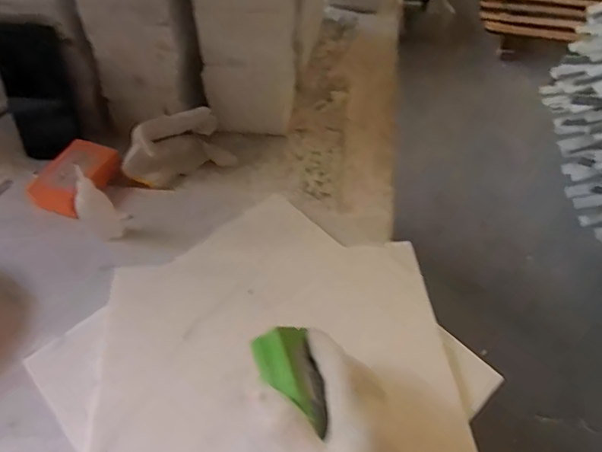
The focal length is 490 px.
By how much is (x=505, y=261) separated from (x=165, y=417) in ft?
4.444

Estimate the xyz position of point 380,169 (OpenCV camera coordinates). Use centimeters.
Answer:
(10.3, -7.3, 62.9)

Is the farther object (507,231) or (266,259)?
(507,231)

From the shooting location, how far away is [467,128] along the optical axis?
192.5cm

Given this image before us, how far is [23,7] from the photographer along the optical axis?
1.789 ft

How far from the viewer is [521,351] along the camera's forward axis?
142.3cm

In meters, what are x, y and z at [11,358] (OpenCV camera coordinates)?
(-0.269, 0.123, 0.451)

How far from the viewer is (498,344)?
56.91 inches

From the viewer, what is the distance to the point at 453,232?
164.5 centimetres

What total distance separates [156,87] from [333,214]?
0.268m

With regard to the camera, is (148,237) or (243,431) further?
(148,237)

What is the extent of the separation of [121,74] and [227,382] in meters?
0.398

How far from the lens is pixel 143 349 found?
0.446 meters

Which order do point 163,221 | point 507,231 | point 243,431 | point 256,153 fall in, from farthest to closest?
point 507,231
point 256,153
point 163,221
point 243,431

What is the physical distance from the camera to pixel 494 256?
154.9 cm

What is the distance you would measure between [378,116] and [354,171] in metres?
0.124

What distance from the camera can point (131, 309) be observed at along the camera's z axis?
1.554 ft

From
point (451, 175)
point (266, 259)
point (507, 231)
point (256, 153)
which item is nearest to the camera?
point (266, 259)

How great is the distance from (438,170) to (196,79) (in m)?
1.361

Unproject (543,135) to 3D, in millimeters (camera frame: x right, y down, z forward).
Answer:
(860, -319, 1721)

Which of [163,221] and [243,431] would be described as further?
[163,221]

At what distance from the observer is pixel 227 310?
0.467m

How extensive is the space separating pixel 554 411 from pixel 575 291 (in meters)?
0.343
